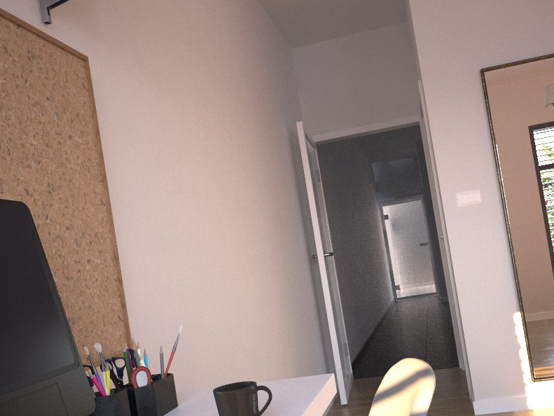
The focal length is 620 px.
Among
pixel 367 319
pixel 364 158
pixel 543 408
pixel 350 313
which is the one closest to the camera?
pixel 543 408

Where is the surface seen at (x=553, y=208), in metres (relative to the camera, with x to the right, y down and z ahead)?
(1.60, 0.00, 3.53)

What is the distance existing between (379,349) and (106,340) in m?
5.47

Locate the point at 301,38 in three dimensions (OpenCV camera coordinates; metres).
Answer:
(0.21, -1.41, 5.28)

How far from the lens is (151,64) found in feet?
7.72

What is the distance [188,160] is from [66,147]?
0.98 m

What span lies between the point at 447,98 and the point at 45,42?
2.68 metres

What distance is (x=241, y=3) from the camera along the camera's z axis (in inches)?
156

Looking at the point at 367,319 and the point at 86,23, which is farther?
the point at 367,319

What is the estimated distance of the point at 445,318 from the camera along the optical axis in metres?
8.49

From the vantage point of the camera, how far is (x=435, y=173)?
4.03 metres

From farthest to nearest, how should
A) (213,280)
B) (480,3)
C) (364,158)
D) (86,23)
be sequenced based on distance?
(364,158) > (480,3) > (213,280) > (86,23)

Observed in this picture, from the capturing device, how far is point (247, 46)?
12.8ft

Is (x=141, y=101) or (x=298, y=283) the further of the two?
(x=298, y=283)

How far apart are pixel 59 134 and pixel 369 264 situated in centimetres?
775

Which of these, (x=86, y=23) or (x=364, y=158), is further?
(x=364, y=158)

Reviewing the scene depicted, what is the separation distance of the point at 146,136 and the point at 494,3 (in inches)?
98.3

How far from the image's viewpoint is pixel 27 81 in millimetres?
1477

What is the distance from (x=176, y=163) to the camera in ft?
7.90

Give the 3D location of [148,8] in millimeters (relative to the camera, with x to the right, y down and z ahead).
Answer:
(-484, -748, 2423)

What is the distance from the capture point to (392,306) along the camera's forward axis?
1174 centimetres

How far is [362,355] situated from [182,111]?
4518 millimetres

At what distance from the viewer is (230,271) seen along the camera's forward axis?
280cm
